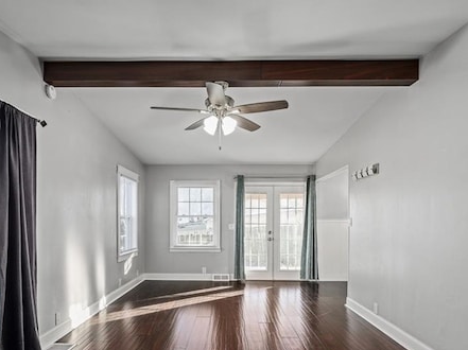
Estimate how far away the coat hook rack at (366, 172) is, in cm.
392.5
